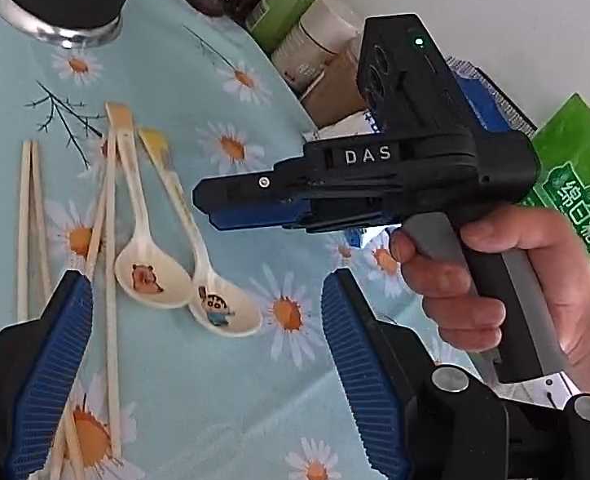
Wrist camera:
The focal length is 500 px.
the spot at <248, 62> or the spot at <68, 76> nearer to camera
the spot at <68, 76>

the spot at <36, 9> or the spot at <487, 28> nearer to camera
the spot at <36, 9>

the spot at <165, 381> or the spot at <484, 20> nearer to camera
the spot at <165, 381>

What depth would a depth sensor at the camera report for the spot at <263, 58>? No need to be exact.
approximately 47 cm

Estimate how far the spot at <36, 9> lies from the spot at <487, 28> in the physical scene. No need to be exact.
approximately 39 cm

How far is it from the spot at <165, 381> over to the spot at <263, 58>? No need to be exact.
approximately 34 cm

